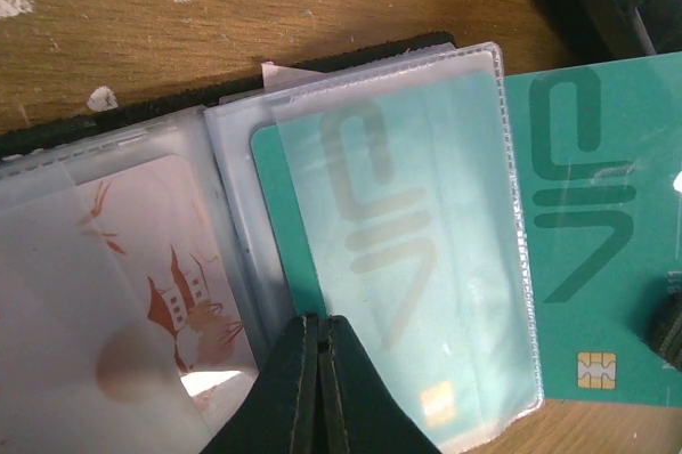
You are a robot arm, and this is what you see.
the teal credit card at [597, 129] position wrt fingertips: Right: 5.9 cm, up: 4.2 cm, forward: 1.8 cm
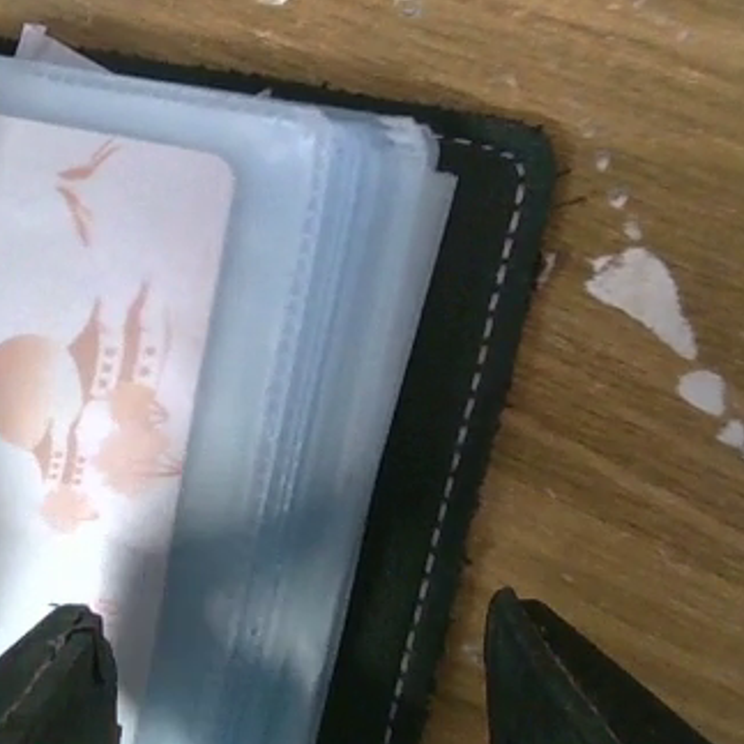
the black cover at [459, 376] position wrt fingertips: Right: 1.7 cm, up: 2.5 cm, forward: 1.6 cm
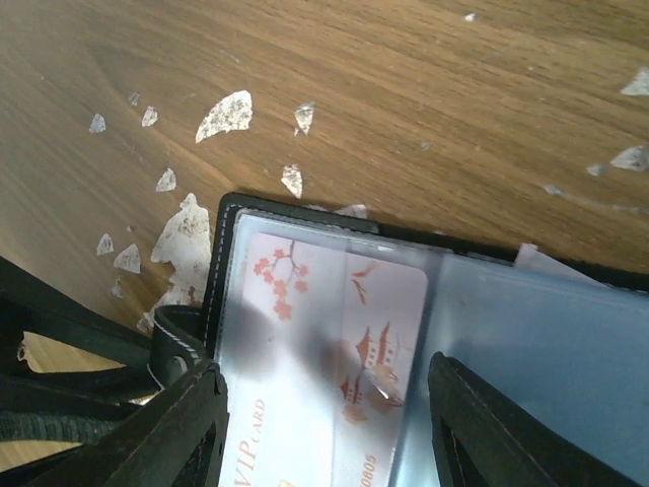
the card holder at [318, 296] position wrt fingertips: Left: 0.2 cm, up: 1.1 cm, forward: 2.0 cm
